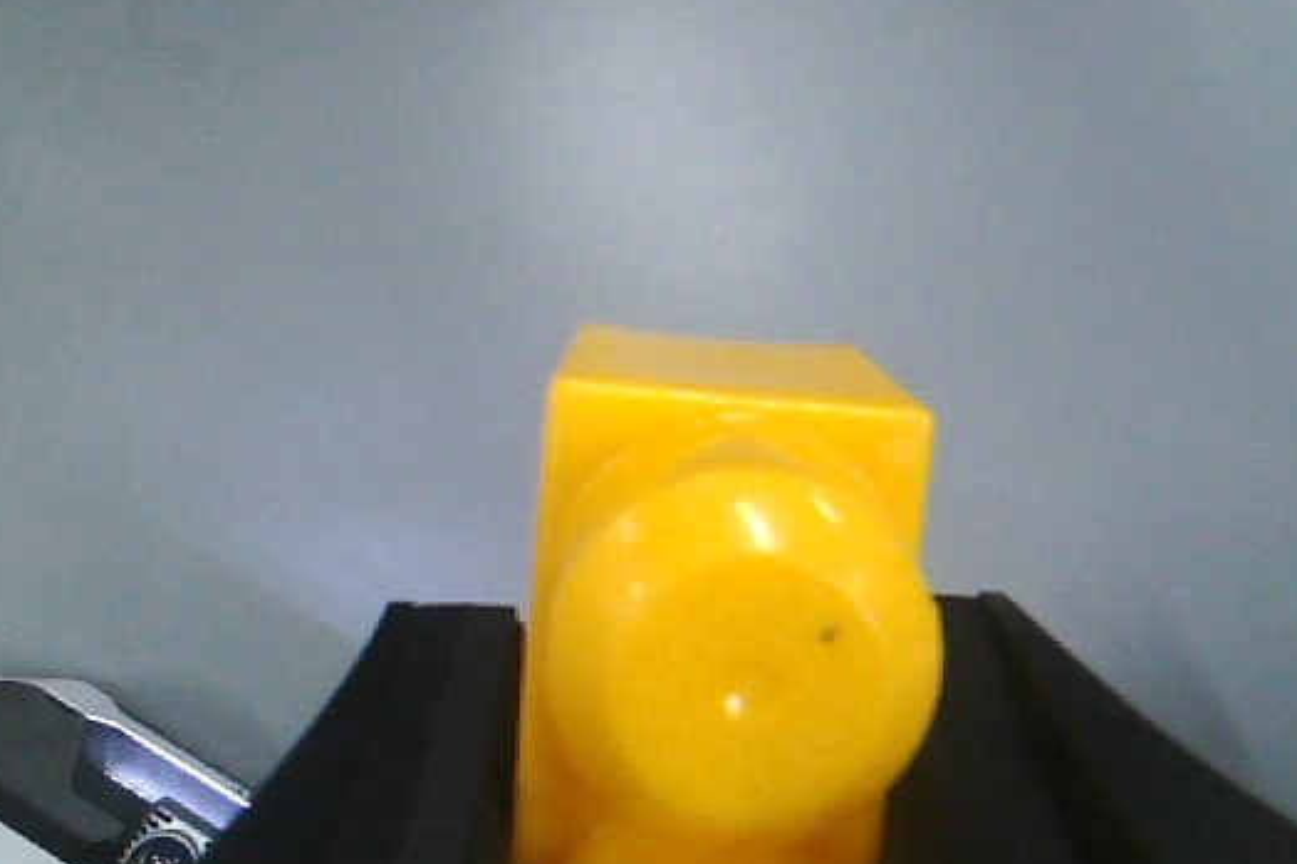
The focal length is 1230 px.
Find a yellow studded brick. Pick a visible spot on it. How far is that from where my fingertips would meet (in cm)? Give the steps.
Where the fingertips would meet: at (692, 673), depth ≈ 12.0 cm
Yellow studded brick: at (733, 528), depth ≈ 9.4 cm
Forward = object depth − fingertip depth = 9.4 − 12.0 = -2.6 cm
Right of the fingertips ≈ 0.3 cm
Down from the fingertips ≈ -1.8 cm
Total distance = √(forward² + right² + down²) = √((-2.6)² + 0.3² + (-1.8)²) = 3.2 cm
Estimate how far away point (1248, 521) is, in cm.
110.9
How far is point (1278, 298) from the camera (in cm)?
108.1
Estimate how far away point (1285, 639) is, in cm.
111.7
